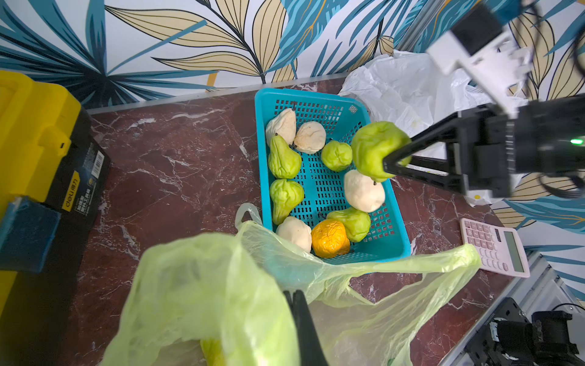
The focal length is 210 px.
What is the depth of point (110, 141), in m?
0.408
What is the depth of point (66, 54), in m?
0.353
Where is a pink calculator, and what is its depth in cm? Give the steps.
Position in the image: (497, 247)
Edge pixels: (462, 241), (525, 255)
Size in pixels = sqrt((525 - 462)^2 + (255 - 241)^2) = 65 px
Actual size: about 16.0 cm
Depth = focal length * actual size / size in pixels = 210 * 16.0 / 65 = 51.7 cm
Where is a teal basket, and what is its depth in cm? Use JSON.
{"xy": [316, 95], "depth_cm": 46.5}
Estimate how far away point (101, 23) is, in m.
0.342
